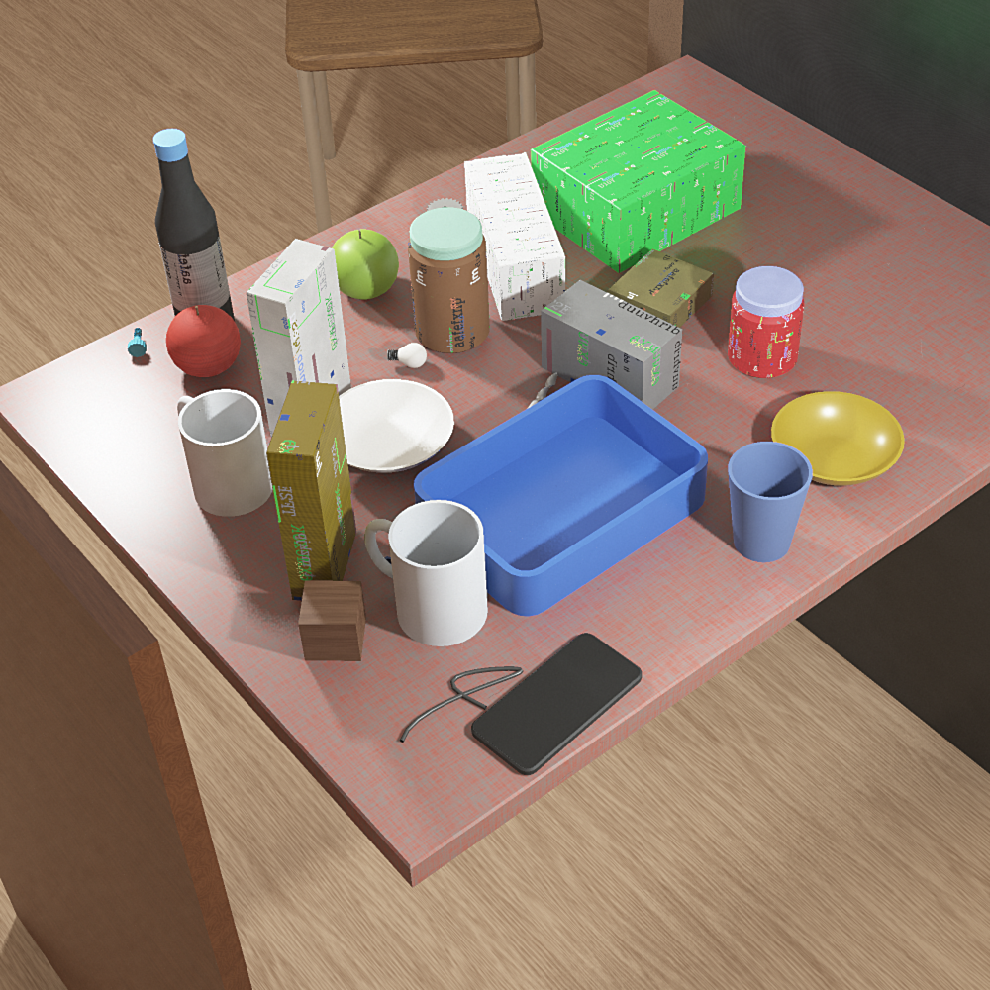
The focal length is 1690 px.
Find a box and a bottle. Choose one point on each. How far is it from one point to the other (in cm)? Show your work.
Box: pixel (611, 343), depth ≈ 161.7 cm
Bottle: pixel (188, 232), depth ≈ 165.5 cm
Gap across the image ≈ 42.6 cm
Depth gap = 165.5 - 161.7 = 3.8 cm
Distance = sqrt(gap across the image^2 + depth gap^2) = sqrt(42.6^2 + 3.8^2) = 42.8 cm
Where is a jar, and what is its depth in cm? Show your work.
Pixel: (765, 322)
Edges: (761, 378), (771, 266)
Span in pixels = sqrt((771 - 761)^2 + (378 - 266)^2) = 112 px
Real span ≈ 11.0 cm
Depth = focal length * real span / span in pixels = 1690 * 11.0 / 112 = 166.0 cm
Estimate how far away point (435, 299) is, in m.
1.68
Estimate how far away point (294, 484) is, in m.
1.39
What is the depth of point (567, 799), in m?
2.33
